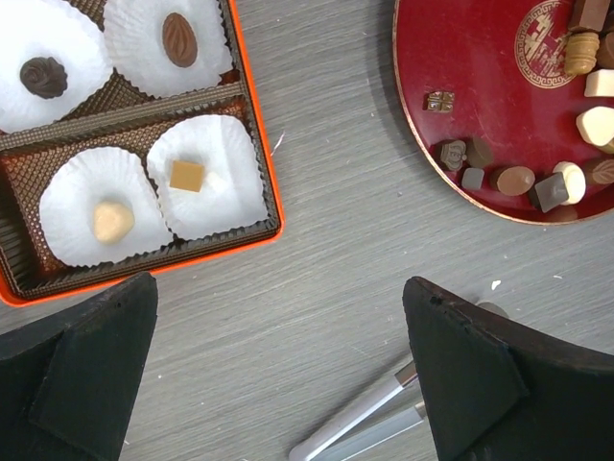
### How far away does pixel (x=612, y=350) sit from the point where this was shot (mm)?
436

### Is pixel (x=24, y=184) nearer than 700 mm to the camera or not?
Yep

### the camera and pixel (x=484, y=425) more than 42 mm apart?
Yep

